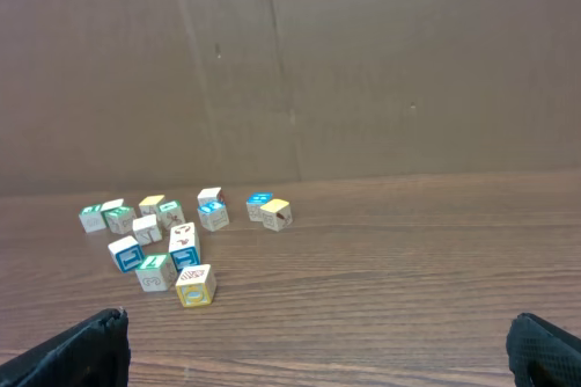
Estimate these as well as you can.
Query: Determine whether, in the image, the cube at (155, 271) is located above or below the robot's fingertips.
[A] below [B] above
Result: B
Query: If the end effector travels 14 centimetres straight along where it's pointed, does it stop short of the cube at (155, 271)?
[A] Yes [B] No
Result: A
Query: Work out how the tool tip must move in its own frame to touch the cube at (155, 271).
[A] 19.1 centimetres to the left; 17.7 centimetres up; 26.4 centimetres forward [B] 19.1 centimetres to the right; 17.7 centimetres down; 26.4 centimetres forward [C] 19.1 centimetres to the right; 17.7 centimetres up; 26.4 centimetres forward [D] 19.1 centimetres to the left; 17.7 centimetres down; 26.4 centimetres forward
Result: D
